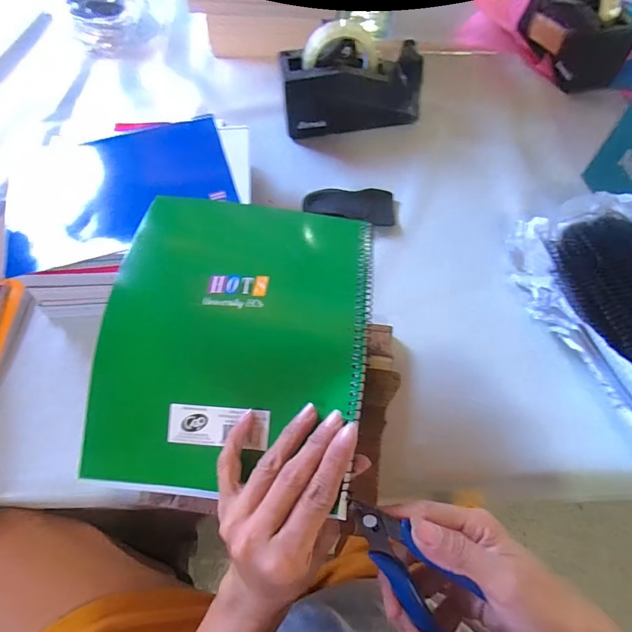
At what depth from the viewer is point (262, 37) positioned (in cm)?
72.1

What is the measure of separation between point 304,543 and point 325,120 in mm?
540

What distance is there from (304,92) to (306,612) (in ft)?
1.975

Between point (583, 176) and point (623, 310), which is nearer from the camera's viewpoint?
point (623, 310)

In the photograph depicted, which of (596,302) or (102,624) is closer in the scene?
(102,624)

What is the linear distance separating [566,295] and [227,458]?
1.304ft

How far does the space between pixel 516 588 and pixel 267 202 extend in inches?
18.58

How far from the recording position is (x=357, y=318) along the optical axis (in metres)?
0.286

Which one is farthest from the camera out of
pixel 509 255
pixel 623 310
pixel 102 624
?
pixel 509 255

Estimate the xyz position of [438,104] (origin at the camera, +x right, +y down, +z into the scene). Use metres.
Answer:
(0.194, -0.334, 0.630)

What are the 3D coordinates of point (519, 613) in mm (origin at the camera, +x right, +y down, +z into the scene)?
(110, 161, 215)

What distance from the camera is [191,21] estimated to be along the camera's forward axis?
2.460ft

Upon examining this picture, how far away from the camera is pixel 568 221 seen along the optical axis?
0.460 metres

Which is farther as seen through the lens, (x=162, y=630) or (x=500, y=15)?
(x=500, y=15)

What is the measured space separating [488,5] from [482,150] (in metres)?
0.338

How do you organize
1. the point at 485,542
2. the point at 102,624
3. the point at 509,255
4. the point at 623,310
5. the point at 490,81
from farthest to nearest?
the point at 490,81
the point at 509,255
the point at 623,310
the point at 102,624
the point at 485,542

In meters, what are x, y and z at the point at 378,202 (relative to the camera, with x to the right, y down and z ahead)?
(0.081, -0.148, 0.519)

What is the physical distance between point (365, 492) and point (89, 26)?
2.801 ft

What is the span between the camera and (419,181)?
54.4 centimetres

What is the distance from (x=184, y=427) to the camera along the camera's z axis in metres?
0.282

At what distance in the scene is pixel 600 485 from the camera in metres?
0.374

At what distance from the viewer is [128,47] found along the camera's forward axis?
705 millimetres

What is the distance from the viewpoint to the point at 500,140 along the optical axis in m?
0.578
